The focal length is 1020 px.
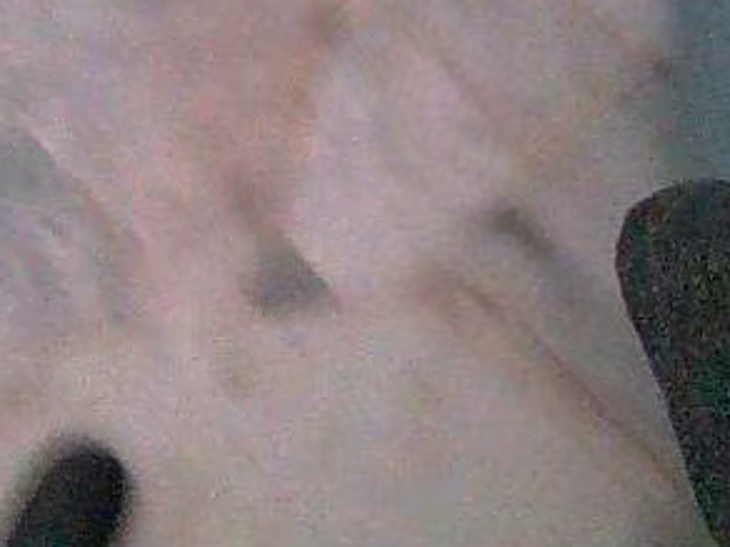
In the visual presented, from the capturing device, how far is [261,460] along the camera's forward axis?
688 mm

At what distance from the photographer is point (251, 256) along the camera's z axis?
69.0 cm

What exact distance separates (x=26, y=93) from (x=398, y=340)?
304 millimetres

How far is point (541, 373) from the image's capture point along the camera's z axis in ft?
2.41

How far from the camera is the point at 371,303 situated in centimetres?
70.8

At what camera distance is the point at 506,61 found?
0.74 m

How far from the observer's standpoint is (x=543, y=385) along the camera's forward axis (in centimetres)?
73.4

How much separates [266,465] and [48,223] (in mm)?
216

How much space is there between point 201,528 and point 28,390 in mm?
144

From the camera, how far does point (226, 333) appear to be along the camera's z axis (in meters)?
0.69

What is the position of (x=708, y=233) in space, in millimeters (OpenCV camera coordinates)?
(29, -4, 92)

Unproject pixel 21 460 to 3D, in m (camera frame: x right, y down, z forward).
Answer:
(-0.223, 0.121, 0.653)

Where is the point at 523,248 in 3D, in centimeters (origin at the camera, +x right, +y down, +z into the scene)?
(10.8, -2.0, 73.4)

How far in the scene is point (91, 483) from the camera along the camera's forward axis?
25.38 inches

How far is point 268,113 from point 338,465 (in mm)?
241

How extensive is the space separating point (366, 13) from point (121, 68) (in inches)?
7.03

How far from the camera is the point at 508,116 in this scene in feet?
2.41

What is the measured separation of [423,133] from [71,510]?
0.34m
